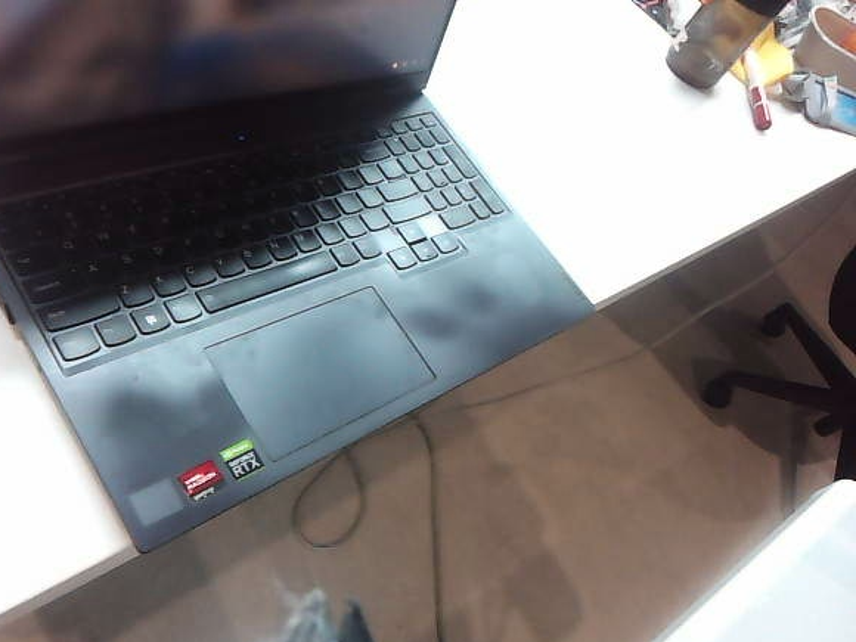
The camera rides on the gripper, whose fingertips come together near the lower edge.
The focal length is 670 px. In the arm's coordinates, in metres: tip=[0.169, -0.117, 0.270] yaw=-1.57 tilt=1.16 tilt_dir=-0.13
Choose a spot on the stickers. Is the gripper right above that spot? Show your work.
Stickers: pixel (197, 481)
Going straight down, the gripper lands: below the image
Gap right in the image ≈ -0.026 m
Gap up in the image ≈ 0.121 m
Image right, in the arm's axes = (cos(yaw), sin(yaw)) = (cos(-1.57), sin(-1.57)) = (0.001, -1.000)
Image up, in the arm's axes = (-sin(yaw), cos(yaw)) = (1.000, 0.001)
Move = gap right × image right + gap up × image up = -0.026 × (0.001, -1.000) + 0.121 × (1.000, 0.001) = (0.121, 0.026) m
New position = tip + move = (0.169, -0.117) + (0.121, 0.026) = (0.290, -0.091) m
Length of the move = √(0.121² + 0.026²) = 0.124 m
Lined up (within 0.02 m)? 0.124 ≥ 0.02, so no
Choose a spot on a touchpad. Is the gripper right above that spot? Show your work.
Touchpad: pixel (318, 368)
Going straight down, the gripper lands: below the image
Gap right in the image ≈ 0.027 m
Gap up in the image ≈ 0.200 m
Image right, in the arm's axes = (cos(yaw), sin(yaw)) = (cos(-1.57), sin(-1.57)) = (0.001, -1.000)
Image up, in the arm's axes = (-sin(yaw), cos(yaw)) = (1.000, 0.001)
Move = gap right × image right + gap up × image up = 0.027 × (0.001, -1.000) + 0.200 × (1.000, 0.001) = (0.200, -0.027) m
New position = tip + move = (0.169, -0.117) + (0.200, -0.027) = (0.369, -0.144) m
Length of the move = √(0.200² + (-0.027)²) = 0.202 m
Lined up (within 0.02 m)? 0.202 ≥ 0.02, so no
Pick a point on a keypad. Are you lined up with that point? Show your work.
Keypad: pixel (230, 220)
Going straight down, the gripper lands: below the image
Gap right in the image ≈ -0.040 m
Gap up in the image ≈ 0.293 m
Image right, in the arm's axes = (cos(yaw), sin(yaw)) = (cos(-1.57), sin(-1.57)) = (0.001, -1.000)
Image up, in the arm's axes = (-sin(yaw), cos(yaw)) = (1.000, 0.001)
Move = gap right × image right + gap up × image up = -0.040 × (0.001, -1.000) + 0.293 × (1.000, 0.001) = (0.293, 0.040) m
New position = tip + move = (0.169, -0.117) + (0.293, 0.040) = (0.462, -0.077) m
Length of the move = √(0.293² + 0.040²) = 0.296 m
Lined up (within 0.02 m)? 0.296 ≥ 0.02, so no
